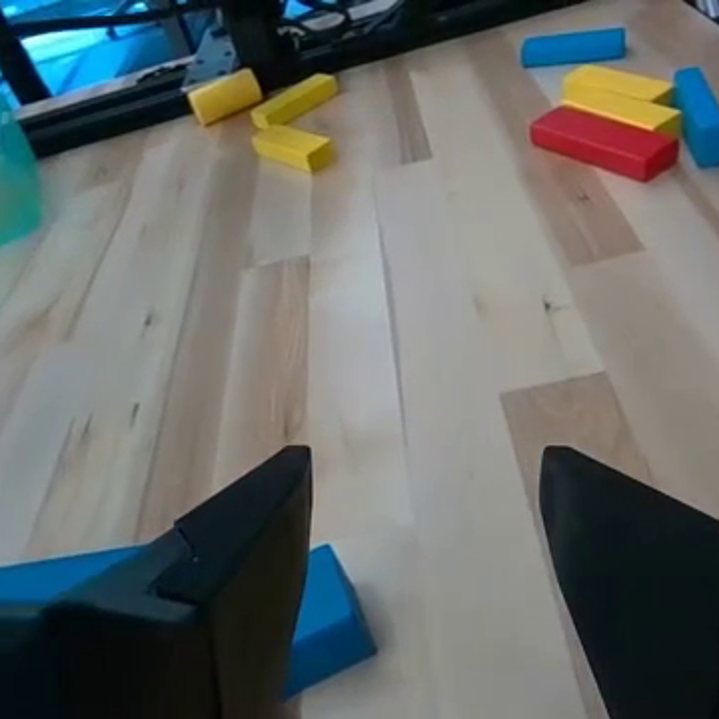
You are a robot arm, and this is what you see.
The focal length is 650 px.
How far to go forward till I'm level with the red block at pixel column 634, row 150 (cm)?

28.5 centimeters

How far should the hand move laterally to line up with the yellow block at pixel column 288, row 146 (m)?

left: 0.073 meters

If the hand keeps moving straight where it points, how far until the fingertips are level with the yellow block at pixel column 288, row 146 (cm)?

41.3 centimeters

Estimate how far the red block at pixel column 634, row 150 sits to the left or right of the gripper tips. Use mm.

right: 137 millimeters

